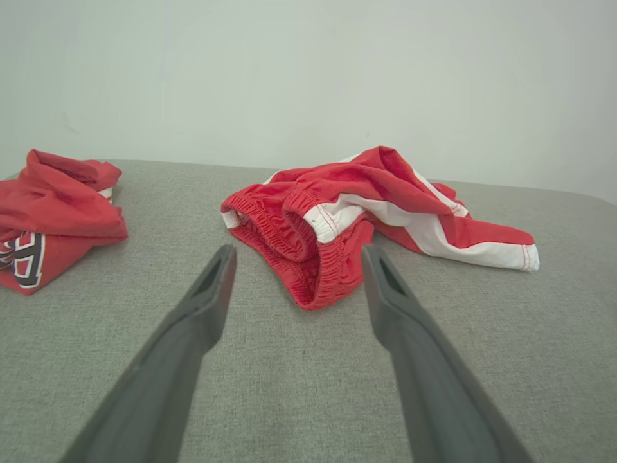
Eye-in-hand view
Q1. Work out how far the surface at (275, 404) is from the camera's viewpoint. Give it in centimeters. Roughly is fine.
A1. About 18 centimeters from the camera.

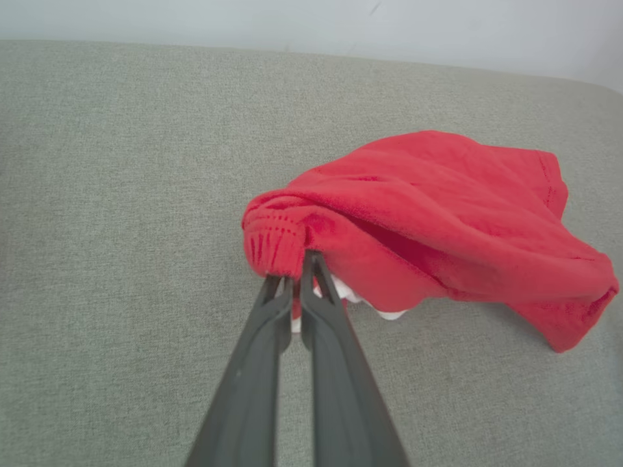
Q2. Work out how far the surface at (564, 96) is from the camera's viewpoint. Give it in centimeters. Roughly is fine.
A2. About 44 centimeters from the camera.

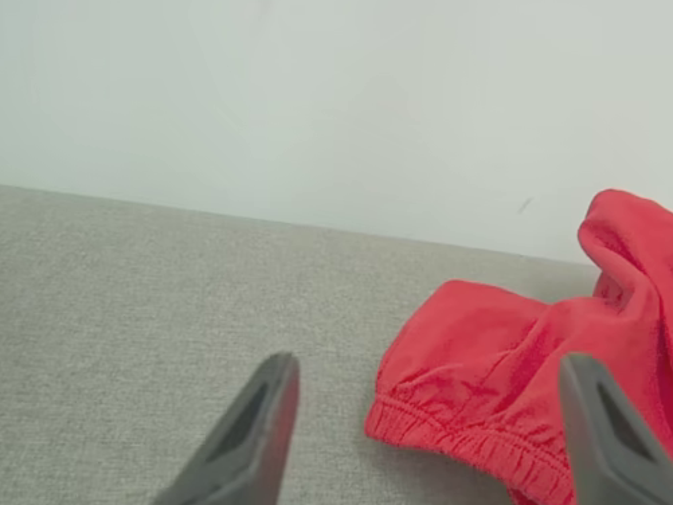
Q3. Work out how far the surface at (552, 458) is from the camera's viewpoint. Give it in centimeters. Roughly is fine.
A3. About 19 centimeters from the camera.

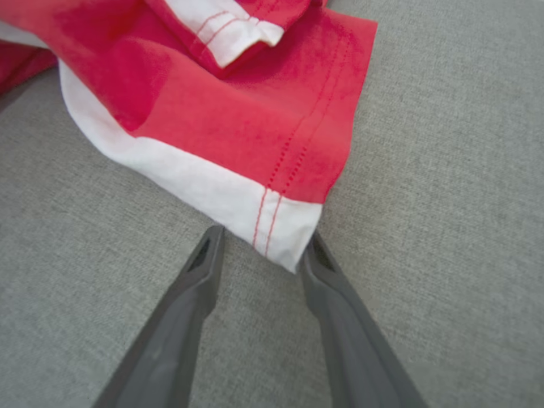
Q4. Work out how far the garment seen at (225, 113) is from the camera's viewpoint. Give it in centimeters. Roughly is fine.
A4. About 9 centimeters from the camera.

